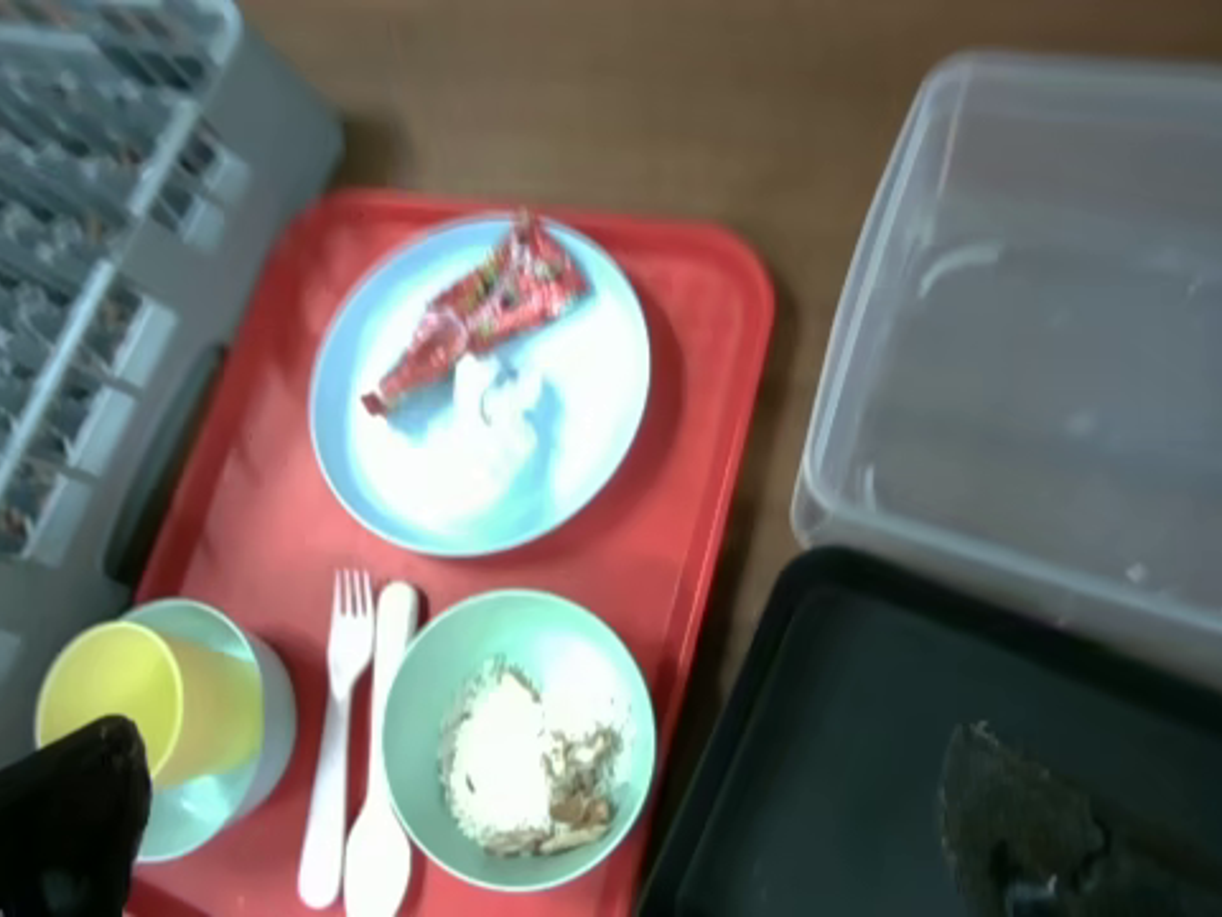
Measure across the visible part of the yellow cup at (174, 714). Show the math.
True span ≈ 9.7 cm
Opposite edges: (48, 674), (259, 742)
Apparent span = √((259 - 48)² + (742 - 674)²) = 222 px
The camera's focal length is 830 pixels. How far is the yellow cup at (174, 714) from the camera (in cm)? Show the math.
Distance = focal length · true span / apparent span = 830 · 9.7 / 222 = 36.3 cm
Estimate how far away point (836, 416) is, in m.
0.289
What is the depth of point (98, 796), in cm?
8.4
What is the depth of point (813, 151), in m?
0.427
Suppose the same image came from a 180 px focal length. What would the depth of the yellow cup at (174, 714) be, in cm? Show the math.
Distance = focal length · true span / apparent span = 180 · 9.7 / 222 = 7.9 cm
